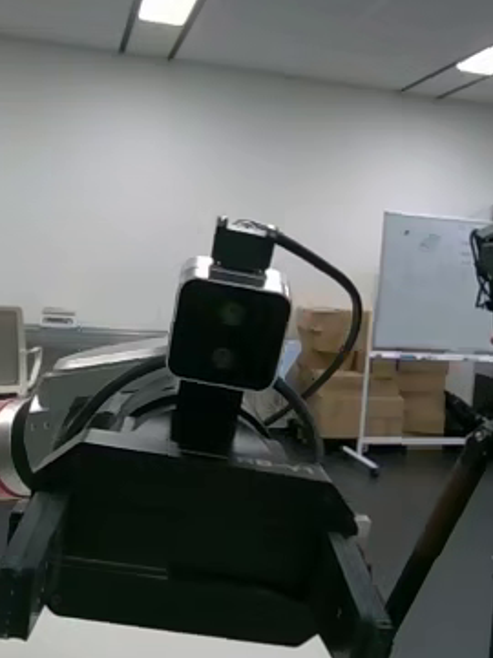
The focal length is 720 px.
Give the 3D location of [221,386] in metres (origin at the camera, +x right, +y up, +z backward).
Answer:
(-0.010, -0.024, -0.300)

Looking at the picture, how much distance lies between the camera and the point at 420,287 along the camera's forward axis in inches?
180.85

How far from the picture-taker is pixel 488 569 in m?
3.171

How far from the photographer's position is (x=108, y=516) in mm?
253

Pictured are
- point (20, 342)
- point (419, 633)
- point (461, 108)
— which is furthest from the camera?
point (461, 108)

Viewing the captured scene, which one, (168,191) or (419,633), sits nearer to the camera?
(419,633)

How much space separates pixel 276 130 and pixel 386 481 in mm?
2518

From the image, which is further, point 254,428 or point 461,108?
point 461,108

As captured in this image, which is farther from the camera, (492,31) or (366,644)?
(492,31)

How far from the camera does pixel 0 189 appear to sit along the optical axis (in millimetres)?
4615

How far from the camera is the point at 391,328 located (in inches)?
179.49

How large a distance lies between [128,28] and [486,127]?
2840 millimetres

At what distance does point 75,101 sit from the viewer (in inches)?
187.07

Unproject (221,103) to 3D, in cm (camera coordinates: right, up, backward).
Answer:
(-16.8, 153.1, -501.4)

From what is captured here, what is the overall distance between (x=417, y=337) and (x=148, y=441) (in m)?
4.475

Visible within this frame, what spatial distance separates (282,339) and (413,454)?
502.6cm

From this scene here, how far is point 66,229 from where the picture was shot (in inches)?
185.83

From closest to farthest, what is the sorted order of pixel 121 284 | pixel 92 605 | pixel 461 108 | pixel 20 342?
pixel 92 605 → pixel 20 342 → pixel 121 284 → pixel 461 108

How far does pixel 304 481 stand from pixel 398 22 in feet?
14.631

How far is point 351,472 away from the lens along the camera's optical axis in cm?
450.1

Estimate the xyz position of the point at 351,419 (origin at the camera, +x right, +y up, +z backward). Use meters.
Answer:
(0.715, -0.621, -4.874)

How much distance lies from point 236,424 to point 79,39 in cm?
488.4

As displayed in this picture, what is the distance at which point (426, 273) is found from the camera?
4.600 m
